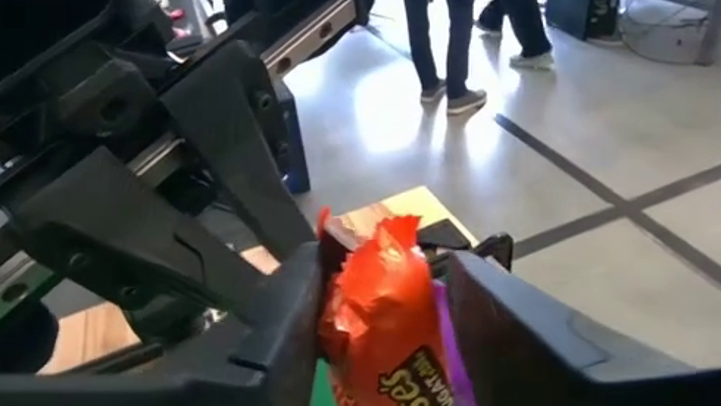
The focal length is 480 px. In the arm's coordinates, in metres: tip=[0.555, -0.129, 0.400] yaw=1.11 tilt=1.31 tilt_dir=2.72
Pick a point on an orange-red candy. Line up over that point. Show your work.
Orange-red candy: pixel (384, 339)
Spot straight below the gripper: (398, 276)
Gap right in the image ≈ -0.004 m
Gap up in the image ≈ -0.019 m
Image right, in the arm's axes = (cos(yaw), sin(yaw)) = (cos(1.11), sin(1.11)) = (0.445, 0.896)
Image up, in the arm's axes = (-sin(yaw), cos(yaw)) = (-0.896, 0.445)
Move = gap right × image right + gap up × image up = -0.004 × (0.445, 0.896) + (-0.019) × (-0.896, 0.445) = (0.015, -0.012) m
New position = tip + move = (0.555, -0.129) + (0.015, -0.012) = (0.570, -0.141) m
Length of the move = √(0.015² + (-0.012)²) = 0.019 m
Already lined up (within 0.02 m)? 0.019 < 0.02, so yes
